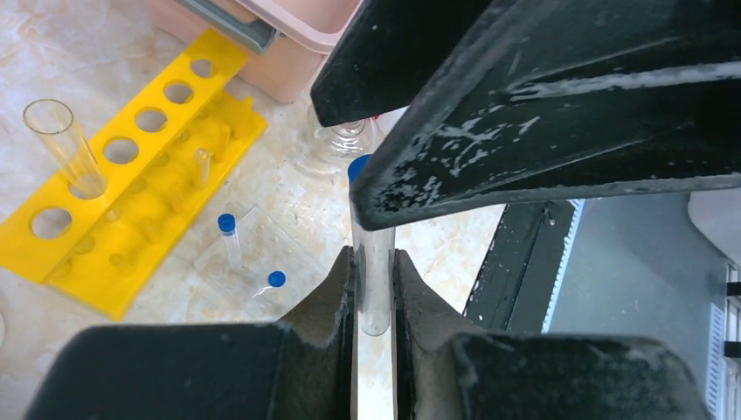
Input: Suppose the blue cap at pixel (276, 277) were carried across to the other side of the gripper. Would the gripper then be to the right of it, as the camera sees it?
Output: no
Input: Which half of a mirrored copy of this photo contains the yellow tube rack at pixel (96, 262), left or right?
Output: right
